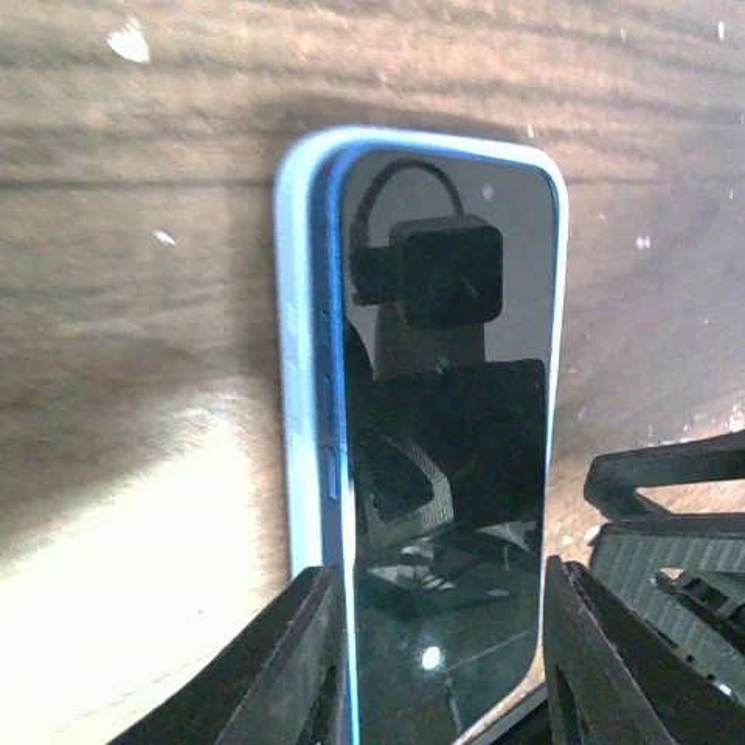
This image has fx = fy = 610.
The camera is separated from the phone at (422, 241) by 12 centimeters.
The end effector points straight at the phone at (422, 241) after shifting 0 centimeters to the left and 4 centimeters up.
